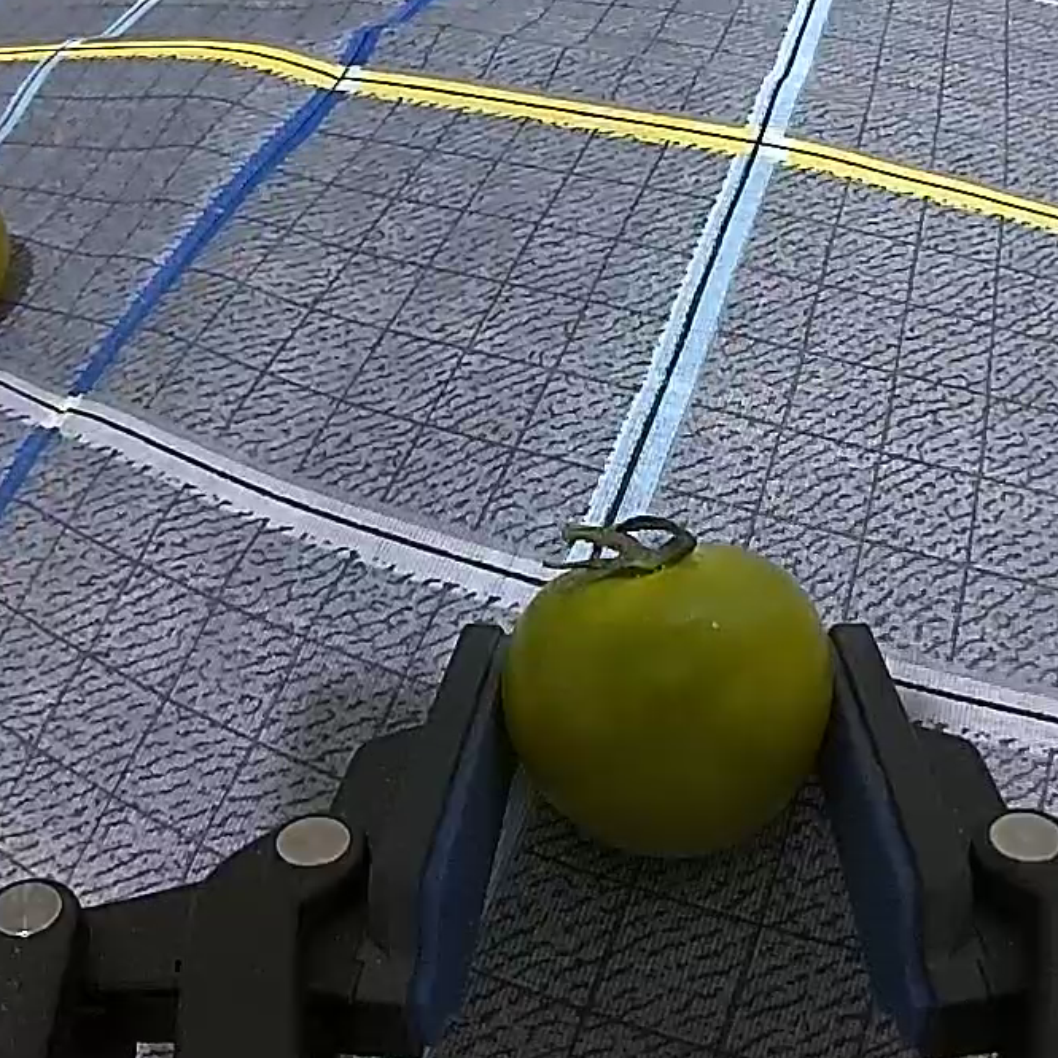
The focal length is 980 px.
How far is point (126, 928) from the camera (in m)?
0.068
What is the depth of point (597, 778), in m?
0.098
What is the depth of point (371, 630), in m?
0.132
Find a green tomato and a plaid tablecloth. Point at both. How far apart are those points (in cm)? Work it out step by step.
Green tomato: at (665, 691), depth ~ 9.5 cm
Plaid tablecloth: at (984, 277), depth ~ 17.6 cm
Difference in the image plane ~ 8.0 cm
Depth difference = 17.6 - 9.5 = 8.1 cm
Straight-line distance = sqrt(difference in the image plane**2 + depth difference**2) = sqrt(8.0**2 + 8.1**2) = 11.4 cm
